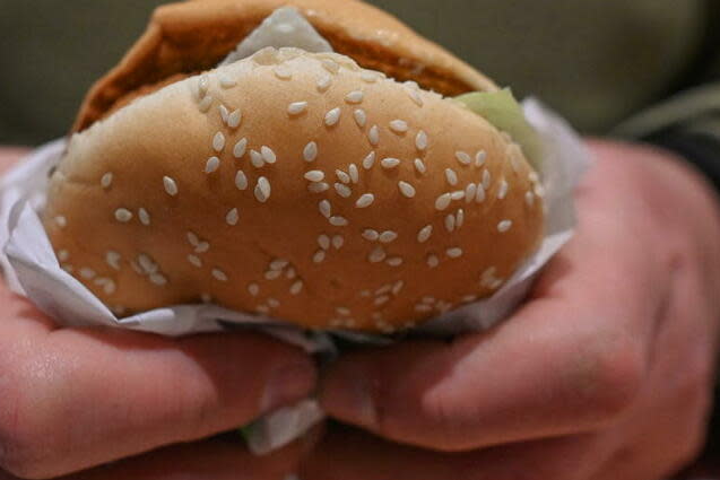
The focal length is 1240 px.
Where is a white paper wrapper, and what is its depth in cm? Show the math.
Pixel: (280, 425)
Endpoints: (5, 267), (574, 221)
Size in pixels = √((574 − 5)² + (267 − 221)²) = 571 px
Physical size ≈ 14.5 cm
Depth = focal length × physical size / size in pixels = 1240 × 14.5 / 571 = 31.5 cm
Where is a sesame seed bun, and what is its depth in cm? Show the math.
Pixel: (294, 198)
Endpoints: (50, 191), (541, 204)
Size in pixels = √((541 − 50)² + (204 − 191)²) = 491 px
Physical size ≈ 10.9 cm
Depth = focal length × physical size / size in pixels = 1240 × 10.9 / 491 = 27.5 cm
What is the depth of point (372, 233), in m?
0.28
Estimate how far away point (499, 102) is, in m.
0.29
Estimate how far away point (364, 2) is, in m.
0.29
